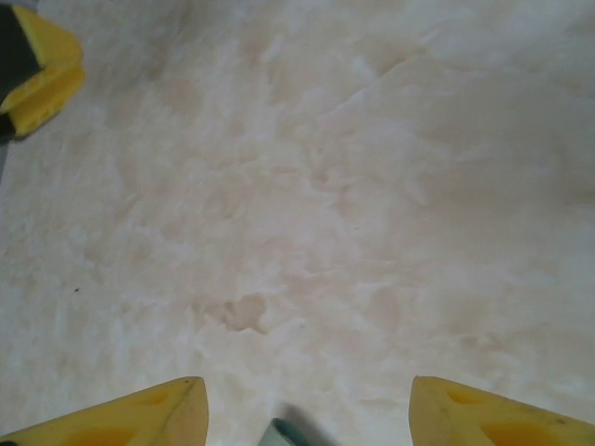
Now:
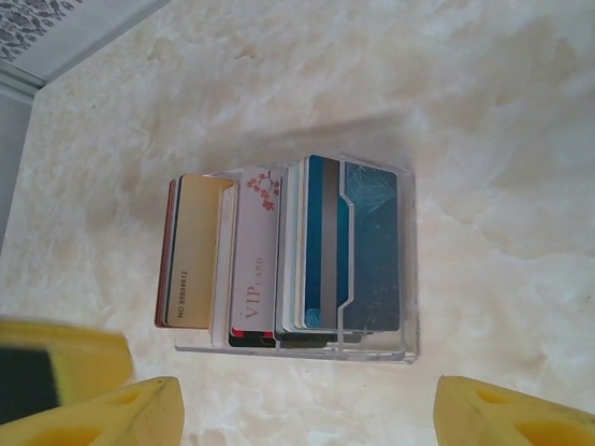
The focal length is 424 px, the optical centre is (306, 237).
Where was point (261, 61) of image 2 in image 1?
out of view
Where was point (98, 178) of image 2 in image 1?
[118, 72]
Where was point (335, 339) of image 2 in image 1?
moved
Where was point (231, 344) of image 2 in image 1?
moved
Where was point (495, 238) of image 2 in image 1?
[561, 83]
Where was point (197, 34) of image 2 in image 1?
out of view
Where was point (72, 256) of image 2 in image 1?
[89, 152]
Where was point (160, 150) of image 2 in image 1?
[191, 37]
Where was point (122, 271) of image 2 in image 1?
[148, 159]
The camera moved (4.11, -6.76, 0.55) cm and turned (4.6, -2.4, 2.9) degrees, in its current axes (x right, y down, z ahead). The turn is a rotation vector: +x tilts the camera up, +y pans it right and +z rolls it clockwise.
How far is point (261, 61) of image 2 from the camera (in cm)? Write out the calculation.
Match in image 1: out of view, so can't triangulate
Estimated depth ≈ 34.2 cm
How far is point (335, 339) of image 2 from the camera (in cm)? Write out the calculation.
Match in image 1: it moved, so can't triangulate
Estimated depth ≈ 21.0 cm
